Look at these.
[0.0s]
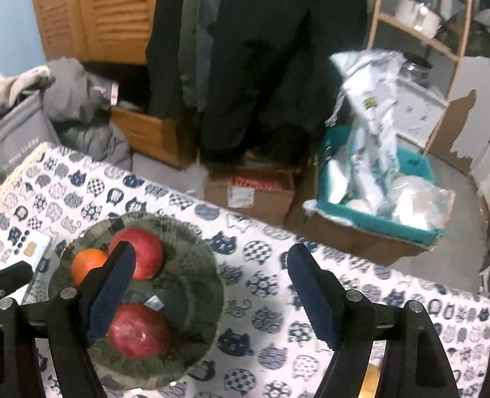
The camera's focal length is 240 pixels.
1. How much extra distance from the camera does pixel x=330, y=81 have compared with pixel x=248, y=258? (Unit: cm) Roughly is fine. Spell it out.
Ten centimetres
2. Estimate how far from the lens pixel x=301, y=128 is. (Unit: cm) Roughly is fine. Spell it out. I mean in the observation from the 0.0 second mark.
Fifty-four centimetres
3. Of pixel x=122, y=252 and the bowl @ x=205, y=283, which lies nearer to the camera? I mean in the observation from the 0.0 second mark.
Pixel x=122, y=252
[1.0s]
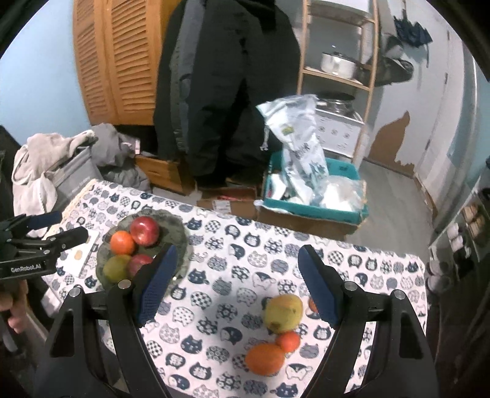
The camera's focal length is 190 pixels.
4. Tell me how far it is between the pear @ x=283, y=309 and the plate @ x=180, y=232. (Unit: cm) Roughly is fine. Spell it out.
Twenty-nine centimetres
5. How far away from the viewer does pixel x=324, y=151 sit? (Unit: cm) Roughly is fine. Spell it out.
Seventy-two centimetres
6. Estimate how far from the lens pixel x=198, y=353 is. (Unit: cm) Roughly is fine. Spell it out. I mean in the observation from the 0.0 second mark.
Twenty-four centimetres
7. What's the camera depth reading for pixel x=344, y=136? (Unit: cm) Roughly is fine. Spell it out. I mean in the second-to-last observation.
Fifty-seven centimetres
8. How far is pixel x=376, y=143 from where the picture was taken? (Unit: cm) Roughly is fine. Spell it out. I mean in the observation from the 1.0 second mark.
One hundred twenty-six centimetres
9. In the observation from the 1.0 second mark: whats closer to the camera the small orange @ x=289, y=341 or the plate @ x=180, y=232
The small orange
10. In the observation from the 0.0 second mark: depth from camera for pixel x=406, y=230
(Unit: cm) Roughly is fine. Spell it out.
Forty-three centimetres
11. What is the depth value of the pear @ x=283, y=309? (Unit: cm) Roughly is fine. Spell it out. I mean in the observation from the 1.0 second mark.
Twenty-seven centimetres
